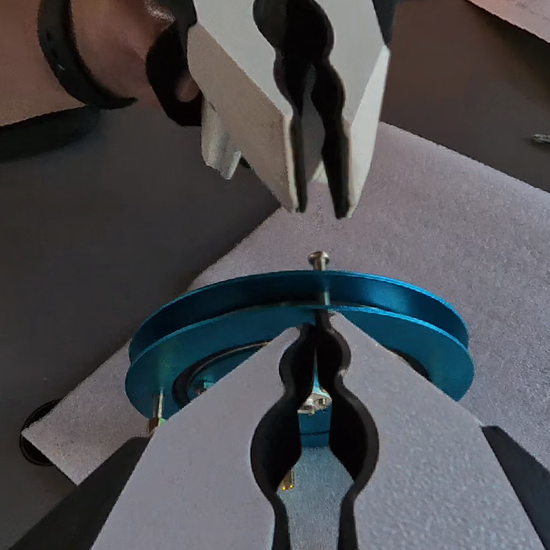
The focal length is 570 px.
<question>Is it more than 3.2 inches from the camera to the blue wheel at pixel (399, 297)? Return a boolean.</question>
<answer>true</answer>
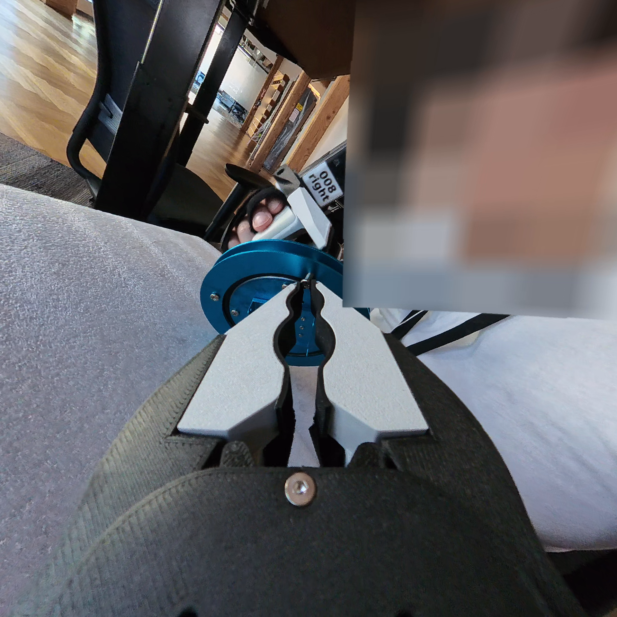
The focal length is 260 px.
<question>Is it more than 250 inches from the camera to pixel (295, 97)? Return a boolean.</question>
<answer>false</answer>
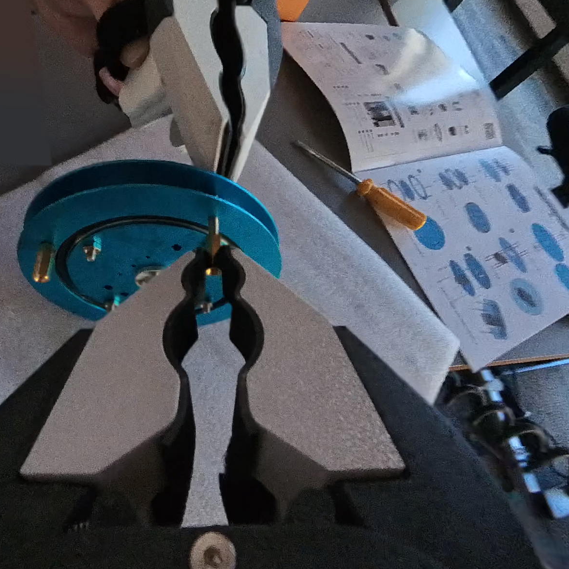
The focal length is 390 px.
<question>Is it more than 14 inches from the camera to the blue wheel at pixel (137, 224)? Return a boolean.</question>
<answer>false</answer>
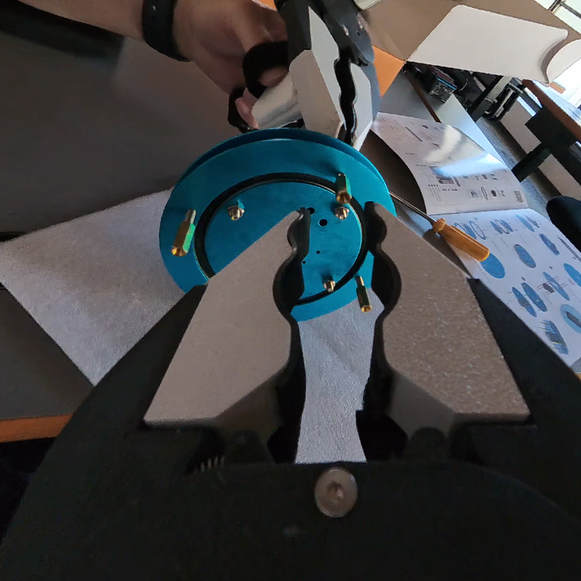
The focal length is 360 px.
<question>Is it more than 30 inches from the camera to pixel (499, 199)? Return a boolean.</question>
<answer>false</answer>
